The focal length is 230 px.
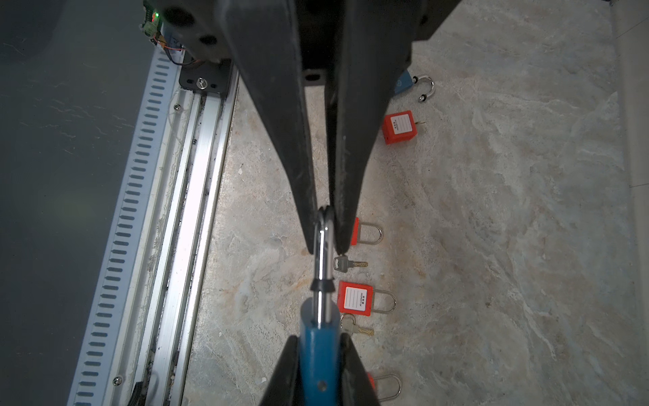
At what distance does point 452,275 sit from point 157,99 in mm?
520

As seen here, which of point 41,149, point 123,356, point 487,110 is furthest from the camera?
point 487,110

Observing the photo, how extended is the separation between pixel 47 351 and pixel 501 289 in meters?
0.646

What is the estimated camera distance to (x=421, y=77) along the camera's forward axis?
0.393 m

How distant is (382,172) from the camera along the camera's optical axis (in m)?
0.370

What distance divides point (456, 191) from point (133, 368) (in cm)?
52.9

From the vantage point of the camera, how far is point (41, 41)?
1.109ft

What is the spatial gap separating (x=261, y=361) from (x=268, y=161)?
0.268 meters

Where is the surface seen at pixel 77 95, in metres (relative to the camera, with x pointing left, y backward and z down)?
(0.342, -0.332, -0.169)

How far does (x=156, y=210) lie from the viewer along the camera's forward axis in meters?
0.323

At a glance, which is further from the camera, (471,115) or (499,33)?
(499,33)

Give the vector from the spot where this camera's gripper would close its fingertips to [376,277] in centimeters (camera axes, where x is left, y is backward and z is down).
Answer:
(-9.7, -25.2, 3.3)

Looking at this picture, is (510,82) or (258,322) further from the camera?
(510,82)

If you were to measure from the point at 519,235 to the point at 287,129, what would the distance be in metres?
0.476

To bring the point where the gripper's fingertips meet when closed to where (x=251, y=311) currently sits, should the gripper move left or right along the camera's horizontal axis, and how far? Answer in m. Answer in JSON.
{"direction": "left", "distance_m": 0.085}

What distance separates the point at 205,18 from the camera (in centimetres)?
6.7

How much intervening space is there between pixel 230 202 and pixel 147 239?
119 millimetres

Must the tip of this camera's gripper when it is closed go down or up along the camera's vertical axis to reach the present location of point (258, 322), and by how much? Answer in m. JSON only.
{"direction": "down", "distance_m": 0.086}

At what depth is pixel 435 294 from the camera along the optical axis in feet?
1.157

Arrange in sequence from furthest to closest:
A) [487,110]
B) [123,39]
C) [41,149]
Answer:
[487,110], [123,39], [41,149]

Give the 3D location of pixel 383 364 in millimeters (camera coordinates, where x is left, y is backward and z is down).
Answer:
(-103, -331, 198)

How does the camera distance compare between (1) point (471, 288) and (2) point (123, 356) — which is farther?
(1) point (471, 288)

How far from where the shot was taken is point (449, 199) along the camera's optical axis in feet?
1.234

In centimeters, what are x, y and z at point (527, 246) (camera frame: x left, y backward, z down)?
(-35.9, -38.0, 4.2)

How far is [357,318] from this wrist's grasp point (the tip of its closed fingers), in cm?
26.5

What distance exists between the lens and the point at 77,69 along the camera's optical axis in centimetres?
33.8

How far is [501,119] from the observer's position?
1.335 ft
